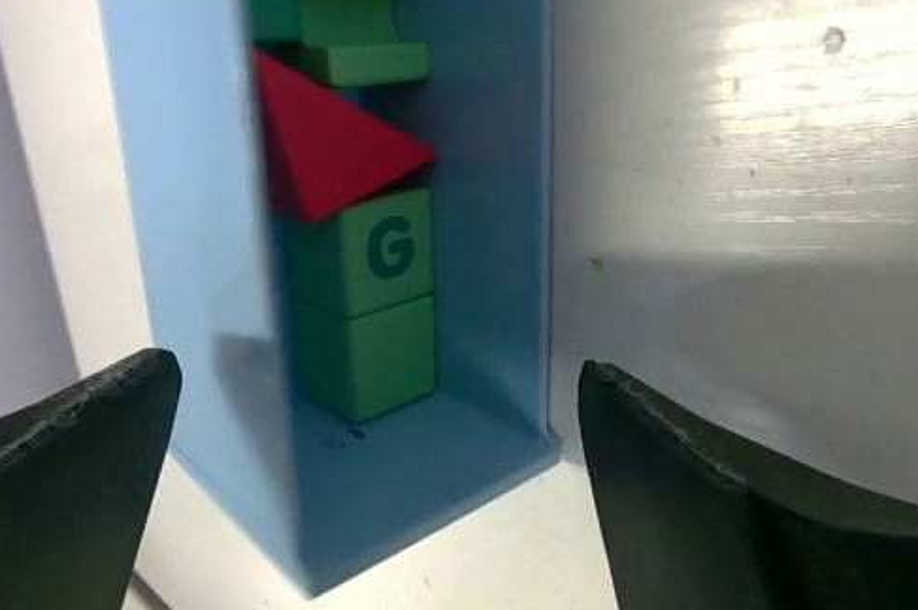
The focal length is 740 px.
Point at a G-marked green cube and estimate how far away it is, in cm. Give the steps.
Location: (359, 262)
Endpoints: (289, 278), (431, 238)
Apparent size = √((431 − 289)² + (278 − 238)²) = 148 px
Actual size ≈ 3.9 cm
Depth = focal length × actual size ÷ apparent size = 740 × 3.9 ÷ 148 = 19.5 cm
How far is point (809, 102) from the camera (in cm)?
12.3
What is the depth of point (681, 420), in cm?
10.6
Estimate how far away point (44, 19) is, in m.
0.443
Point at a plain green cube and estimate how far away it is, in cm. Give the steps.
Location: (368, 366)
Endpoints: (363, 317), (366, 418)
Apparent size = √((366 − 363)² + (418 − 317)²) = 101 px
Actual size ≈ 2.8 cm
Depth = focal length × actual size ÷ apparent size = 740 × 2.8 ÷ 101 = 20.5 cm
